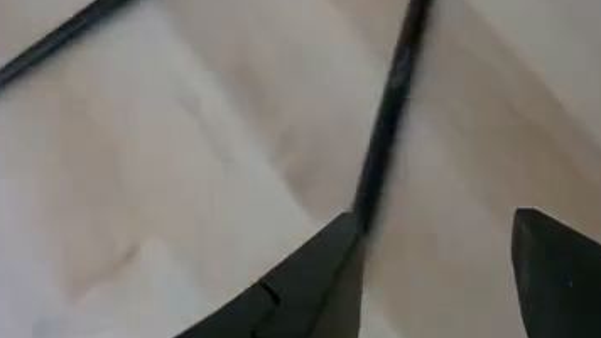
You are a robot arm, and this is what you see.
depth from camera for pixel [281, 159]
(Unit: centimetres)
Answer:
17.6
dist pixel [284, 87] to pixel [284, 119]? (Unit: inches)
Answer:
0.4
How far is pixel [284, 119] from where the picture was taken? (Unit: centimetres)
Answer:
17.5
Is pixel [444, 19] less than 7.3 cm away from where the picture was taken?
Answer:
no
